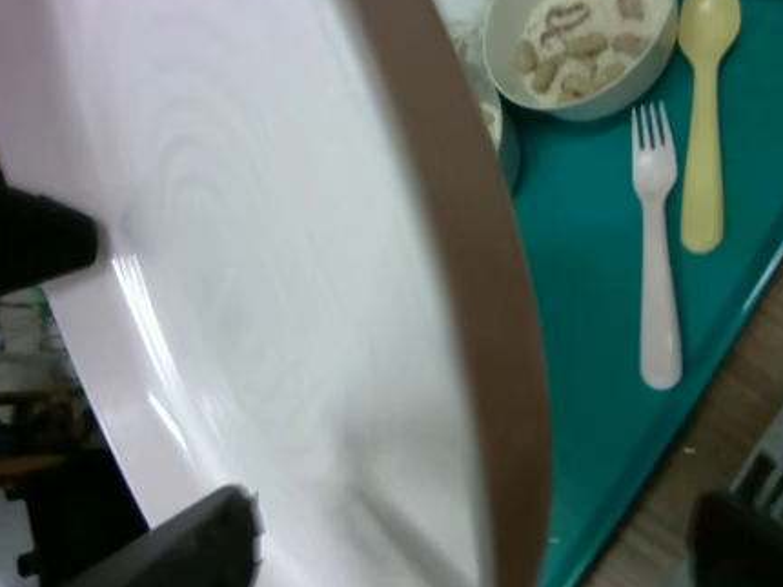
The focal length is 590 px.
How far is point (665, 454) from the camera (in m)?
0.319
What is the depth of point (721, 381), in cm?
31.1
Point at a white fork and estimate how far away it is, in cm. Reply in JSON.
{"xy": [654, 155], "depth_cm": 33.9}
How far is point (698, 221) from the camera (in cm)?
32.0
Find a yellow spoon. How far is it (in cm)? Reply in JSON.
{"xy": [711, 11], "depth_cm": 32.5}
